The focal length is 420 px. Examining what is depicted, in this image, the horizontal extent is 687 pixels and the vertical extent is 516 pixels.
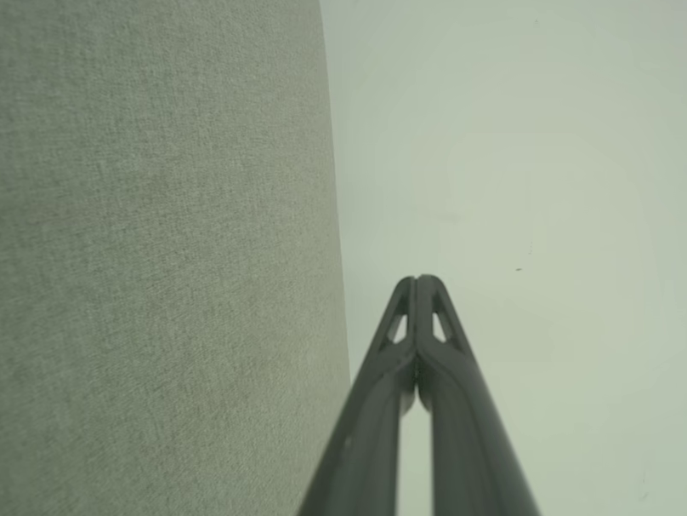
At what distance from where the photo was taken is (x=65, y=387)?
0.547 feet

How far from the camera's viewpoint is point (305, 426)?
389 millimetres

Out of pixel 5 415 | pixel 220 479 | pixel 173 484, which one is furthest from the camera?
pixel 220 479

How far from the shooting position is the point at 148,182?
0.217 metres

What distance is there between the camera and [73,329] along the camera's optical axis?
171mm

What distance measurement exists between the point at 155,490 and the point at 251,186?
20.2 cm

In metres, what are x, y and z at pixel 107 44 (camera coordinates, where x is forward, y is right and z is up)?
(0.197, -0.103, 0.094)

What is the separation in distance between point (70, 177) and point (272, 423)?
8.92 inches

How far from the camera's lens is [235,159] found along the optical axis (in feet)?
0.983

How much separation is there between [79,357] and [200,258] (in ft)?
0.292

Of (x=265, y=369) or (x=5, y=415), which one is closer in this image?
(x=5, y=415)

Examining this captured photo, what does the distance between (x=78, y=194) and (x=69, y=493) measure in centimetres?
11.6

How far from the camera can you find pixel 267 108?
35.7 centimetres

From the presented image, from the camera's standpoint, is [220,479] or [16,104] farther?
[220,479]

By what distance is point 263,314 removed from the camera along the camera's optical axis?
1.053ft

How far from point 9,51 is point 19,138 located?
0.029m

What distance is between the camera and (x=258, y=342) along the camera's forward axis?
311 millimetres

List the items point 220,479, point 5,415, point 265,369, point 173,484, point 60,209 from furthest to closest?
point 265,369, point 220,479, point 173,484, point 60,209, point 5,415

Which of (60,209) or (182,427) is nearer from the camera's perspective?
(60,209)

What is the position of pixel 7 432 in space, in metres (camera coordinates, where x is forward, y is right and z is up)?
(0.146, -0.112, -0.058)

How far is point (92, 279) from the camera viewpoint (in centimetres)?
18.1

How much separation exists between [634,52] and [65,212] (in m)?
0.565

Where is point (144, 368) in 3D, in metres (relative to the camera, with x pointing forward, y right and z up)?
(0.205, -0.093, -0.052)
